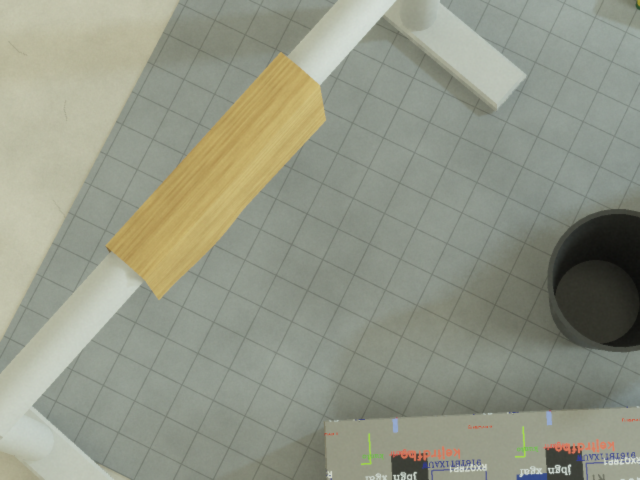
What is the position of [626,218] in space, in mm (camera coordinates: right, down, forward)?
(182, -13, 1089)

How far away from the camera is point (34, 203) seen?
1184mm

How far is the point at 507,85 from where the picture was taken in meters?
1.18

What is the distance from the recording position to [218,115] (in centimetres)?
119.2

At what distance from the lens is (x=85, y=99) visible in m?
1.20

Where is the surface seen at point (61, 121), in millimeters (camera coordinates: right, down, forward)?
(-169, -77, 1193)

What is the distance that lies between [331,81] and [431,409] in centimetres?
22.3

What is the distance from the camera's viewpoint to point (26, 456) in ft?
3.60

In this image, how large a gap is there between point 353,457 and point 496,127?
24.2 centimetres

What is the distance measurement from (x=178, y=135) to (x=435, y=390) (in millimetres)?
234

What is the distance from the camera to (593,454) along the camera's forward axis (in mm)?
1099

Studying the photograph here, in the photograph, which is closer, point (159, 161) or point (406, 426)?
point (406, 426)

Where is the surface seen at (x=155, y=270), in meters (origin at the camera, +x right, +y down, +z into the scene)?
(-0.089, 0.016, 0.990)

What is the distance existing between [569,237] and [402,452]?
16.3 centimetres

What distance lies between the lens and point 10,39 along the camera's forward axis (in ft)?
3.95

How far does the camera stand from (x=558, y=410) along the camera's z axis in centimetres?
110.4

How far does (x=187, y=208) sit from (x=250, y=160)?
4.3 centimetres

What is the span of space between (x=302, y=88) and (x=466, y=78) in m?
0.21

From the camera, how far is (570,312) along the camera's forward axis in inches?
45.87
